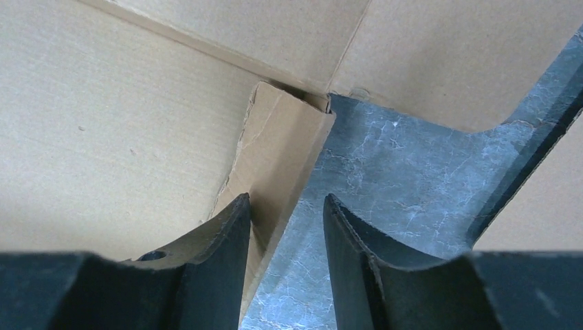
Query: If the robot turned its wrist camera as little as possible so that the cardboard seen at (379, 64) just slipped out of view, would it turn left or right?
Result: left
Query: If a spotlight crossed the photo starting at the left edge, would it light the cardboard seen at (379, 64) before or after lighting the centre?
Result: after
Query: If you covered the half of the photo that does show the part of the box seen at (140, 137), which half would stay visible, left or right?
Result: right
